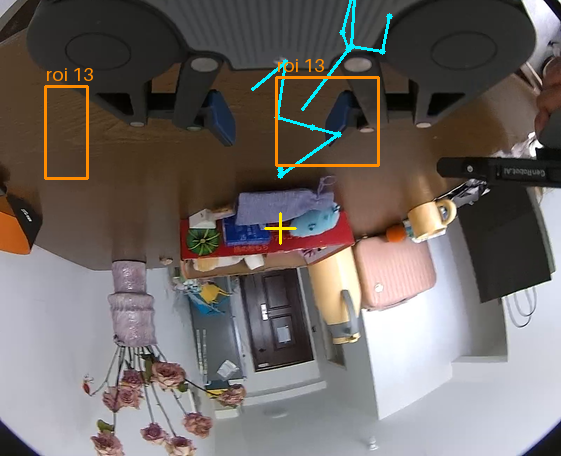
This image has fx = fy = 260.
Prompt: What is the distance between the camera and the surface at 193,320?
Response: 282.1 cm

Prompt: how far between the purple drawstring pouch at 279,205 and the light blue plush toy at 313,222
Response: 7.5 cm

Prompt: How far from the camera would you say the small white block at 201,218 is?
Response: 39.2 cm

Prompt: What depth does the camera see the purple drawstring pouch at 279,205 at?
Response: 35.4 cm

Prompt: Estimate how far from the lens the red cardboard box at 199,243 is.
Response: 40.3 cm

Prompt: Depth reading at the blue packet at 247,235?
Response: 40.6 cm

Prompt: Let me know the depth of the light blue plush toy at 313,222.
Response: 40.1 cm

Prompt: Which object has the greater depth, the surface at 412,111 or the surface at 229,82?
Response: The surface at 229,82

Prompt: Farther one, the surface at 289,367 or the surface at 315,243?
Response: The surface at 289,367

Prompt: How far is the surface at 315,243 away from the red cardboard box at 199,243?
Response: 20.4 cm

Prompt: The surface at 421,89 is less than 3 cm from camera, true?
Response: No

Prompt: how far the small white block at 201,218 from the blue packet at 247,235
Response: 7.5 cm

